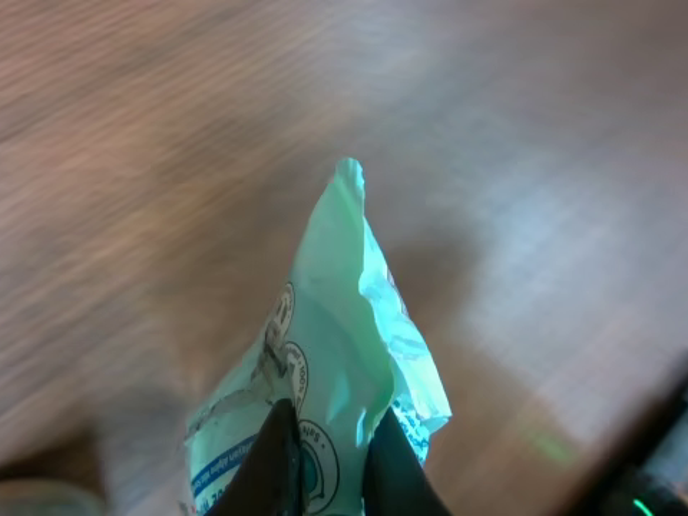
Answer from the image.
More than 200 mm between the camera and the spot at pixel 622,446? Reply YES or NO.

YES

Can you tell me whether the spot at pixel 79,29 or the spot at pixel 635,232 is closer to the camera? Use a full sentence.

Comparing how far the spot at pixel 79,29 and the spot at pixel 635,232 are from the camera, the nearer is the spot at pixel 79,29.

Farther one, the spot at pixel 2,29 or the spot at pixel 641,443? Use a full sentence.

Seen from the camera, of the spot at pixel 2,29 and the spot at pixel 641,443 the further one is the spot at pixel 641,443.

From where this photo was taken, how far away is the spot at pixel 617,240? Use a full sentence.

The range from the camera to the spot at pixel 617,240 is 299 mm.

Range to the spot at pixel 62,197? Use a full sentence.

Measured from the camera, the spot at pixel 62,197 is 145 mm away.

Distance between the spot at pixel 62,197 and the spot at pixel 622,446 please
Use a full sentence.

Taking depth into account, the spot at pixel 62,197 and the spot at pixel 622,446 are 423 mm apart.

